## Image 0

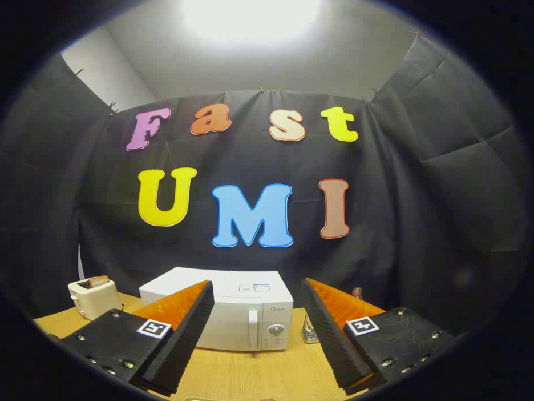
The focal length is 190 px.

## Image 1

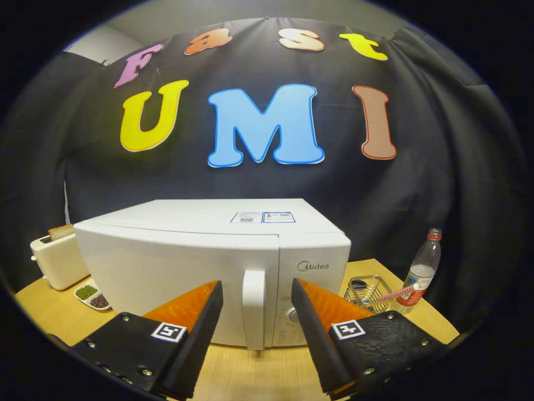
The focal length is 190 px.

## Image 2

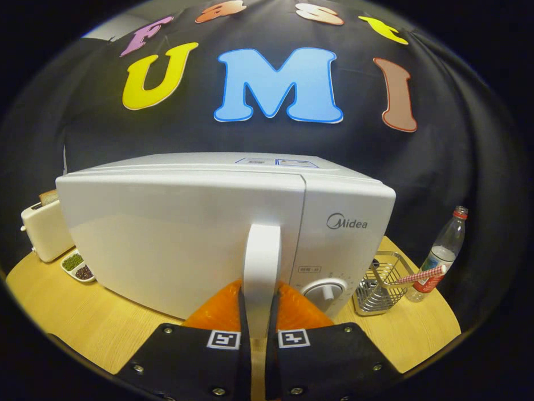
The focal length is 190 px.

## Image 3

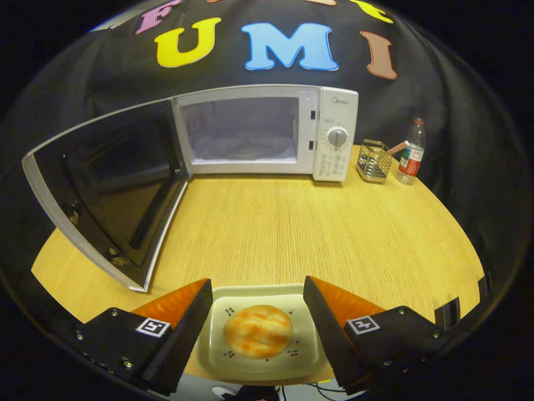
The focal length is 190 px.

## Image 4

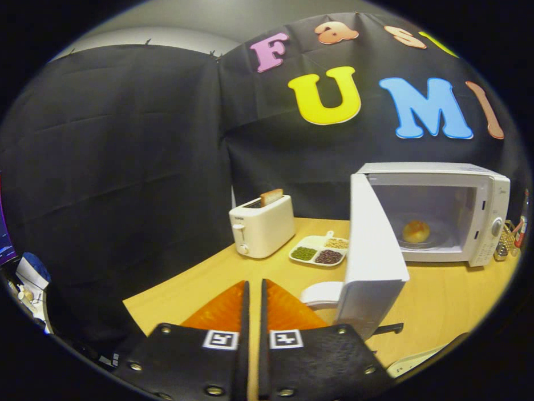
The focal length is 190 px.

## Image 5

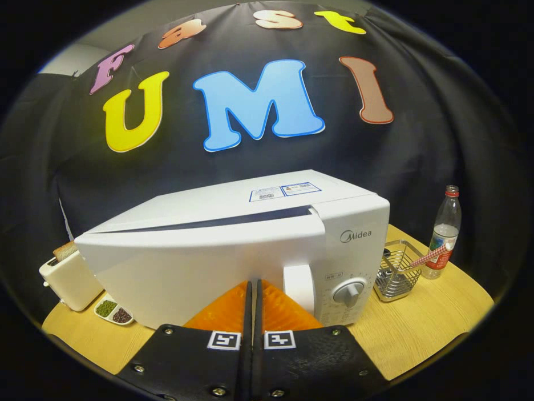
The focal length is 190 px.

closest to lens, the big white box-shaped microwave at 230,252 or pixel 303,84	The big white box-shaped microwave at 230,252.
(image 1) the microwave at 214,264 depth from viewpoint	159 millimetres.
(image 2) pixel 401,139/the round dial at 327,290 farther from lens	Pixel 401,139.
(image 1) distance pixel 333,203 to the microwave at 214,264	441 millimetres.
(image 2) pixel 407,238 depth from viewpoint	469 millimetres.
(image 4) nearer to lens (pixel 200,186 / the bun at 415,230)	The bun at 415,230.
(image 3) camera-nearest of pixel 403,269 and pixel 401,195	Pixel 403,269.
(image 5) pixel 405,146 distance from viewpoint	445 millimetres.
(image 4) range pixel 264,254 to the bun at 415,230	416 millimetres.
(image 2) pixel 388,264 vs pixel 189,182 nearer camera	Pixel 189,182.
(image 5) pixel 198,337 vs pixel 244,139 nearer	Pixel 198,337.
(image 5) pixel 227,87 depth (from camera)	443 millimetres.
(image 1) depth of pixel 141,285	167 millimetres.
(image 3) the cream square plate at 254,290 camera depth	210 millimetres.
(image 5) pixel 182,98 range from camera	452 millimetres.
